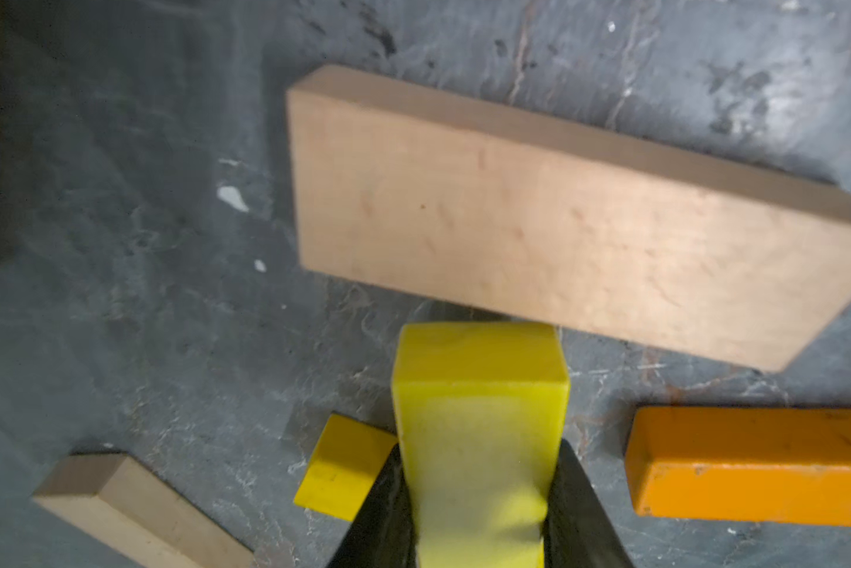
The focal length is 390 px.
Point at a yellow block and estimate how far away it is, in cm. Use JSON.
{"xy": [480, 378], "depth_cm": 6.6}
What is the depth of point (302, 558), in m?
0.193
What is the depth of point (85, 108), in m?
0.070
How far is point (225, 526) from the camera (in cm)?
17.5
